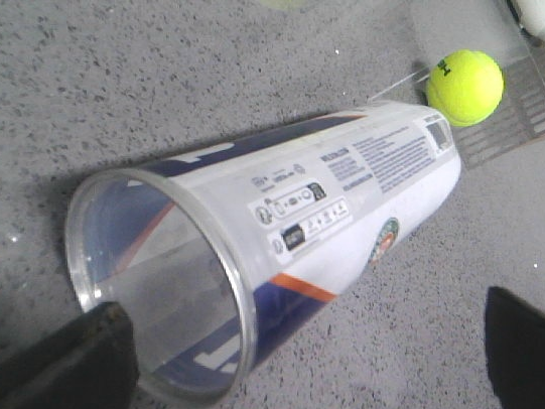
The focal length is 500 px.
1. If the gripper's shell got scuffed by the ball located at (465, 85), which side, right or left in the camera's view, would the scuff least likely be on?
left
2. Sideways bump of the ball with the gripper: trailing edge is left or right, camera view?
left
